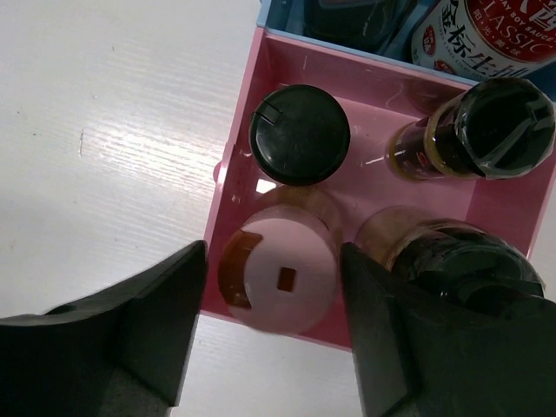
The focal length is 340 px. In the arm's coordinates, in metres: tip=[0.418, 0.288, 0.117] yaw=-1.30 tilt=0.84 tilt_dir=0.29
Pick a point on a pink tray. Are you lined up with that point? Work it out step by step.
Pink tray: pixel (383, 95)
Going straight down, the gripper lands at: (272, 249)
Error right in the image ≈ 0.065 m
Error up in the image ≈ 0.086 m
Image right, in the arm's axes = (cos(yaw), sin(yaw)) = (cos(-1.30), sin(-1.30)) = (0.267, -0.964)
Image up, in the arm's axes = (-sin(yaw), cos(yaw)) = (0.964, 0.267)
Move = error right × image right + error up × image up = 0.065 × (0.267, -0.964) + 0.086 × (0.964, 0.267) = (0.100, -0.040) m
New position = tip + move = (0.418, 0.288) + (0.100, -0.040) = (0.518, 0.248) m
Distance to move = √(0.100² + (-0.040)²) = 0.108 m
Lined up (within 0.02 m)? 0.108 ≥ 0.02, so no
